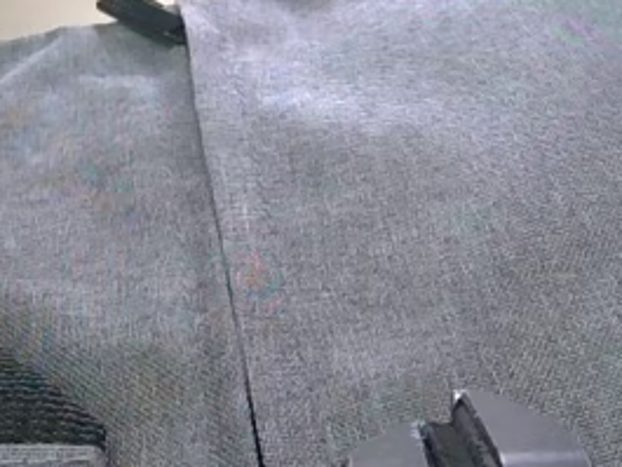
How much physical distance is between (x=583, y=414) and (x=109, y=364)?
0.196 feet

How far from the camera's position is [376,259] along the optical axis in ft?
0.424

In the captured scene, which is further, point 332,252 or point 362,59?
point 362,59

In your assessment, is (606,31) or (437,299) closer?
(437,299)

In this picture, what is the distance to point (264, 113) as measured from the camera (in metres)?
0.159

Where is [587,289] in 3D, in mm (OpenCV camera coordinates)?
(36, 7, 120)

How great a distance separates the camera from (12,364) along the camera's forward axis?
13.1 centimetres

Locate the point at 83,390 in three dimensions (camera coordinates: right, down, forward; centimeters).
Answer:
(-3.0, 2.1, 12.4)

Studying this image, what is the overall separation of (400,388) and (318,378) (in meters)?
0.010

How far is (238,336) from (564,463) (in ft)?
0.203

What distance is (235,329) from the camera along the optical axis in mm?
121

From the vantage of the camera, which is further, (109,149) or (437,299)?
(109,149)

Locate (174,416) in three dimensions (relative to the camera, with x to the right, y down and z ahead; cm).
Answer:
(-1.7, 2.2, 11.3)

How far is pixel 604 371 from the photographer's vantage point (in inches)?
4.30

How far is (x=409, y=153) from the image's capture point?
0.479 feet

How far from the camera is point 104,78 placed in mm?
181

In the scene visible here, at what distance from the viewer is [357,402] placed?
110 mm

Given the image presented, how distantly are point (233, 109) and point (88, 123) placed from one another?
0.027 meters

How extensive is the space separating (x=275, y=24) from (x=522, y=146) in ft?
0.210

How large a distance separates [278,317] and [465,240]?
0.029m

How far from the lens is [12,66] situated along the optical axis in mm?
190
